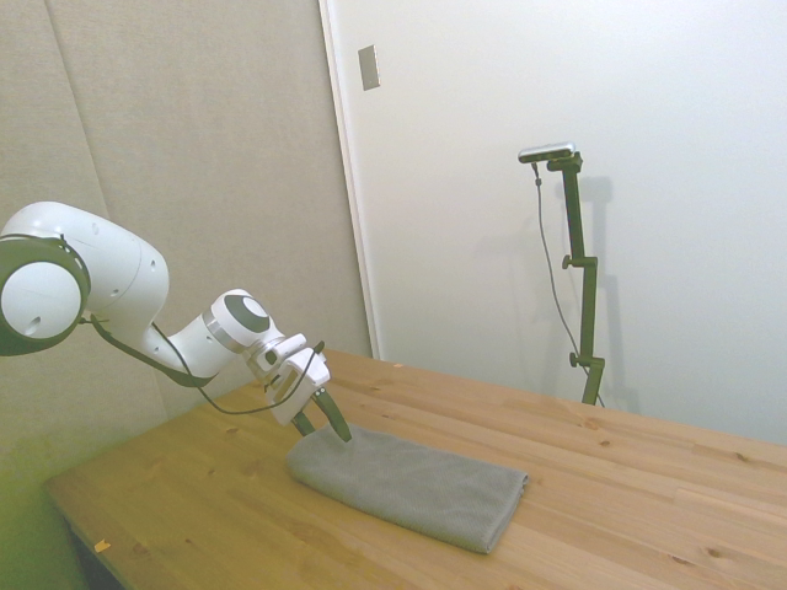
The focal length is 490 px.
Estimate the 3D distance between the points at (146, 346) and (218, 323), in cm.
11.4
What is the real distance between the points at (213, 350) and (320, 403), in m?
0.198
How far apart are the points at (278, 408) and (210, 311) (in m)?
0.241
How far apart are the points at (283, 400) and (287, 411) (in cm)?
2.3
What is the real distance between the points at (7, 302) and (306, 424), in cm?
57.4
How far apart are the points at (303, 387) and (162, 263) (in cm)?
32.2
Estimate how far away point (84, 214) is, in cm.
55.6
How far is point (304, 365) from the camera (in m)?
0.817
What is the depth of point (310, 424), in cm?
91.2
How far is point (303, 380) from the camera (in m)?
0.834
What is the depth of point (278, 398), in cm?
91.9
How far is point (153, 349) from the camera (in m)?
0.724
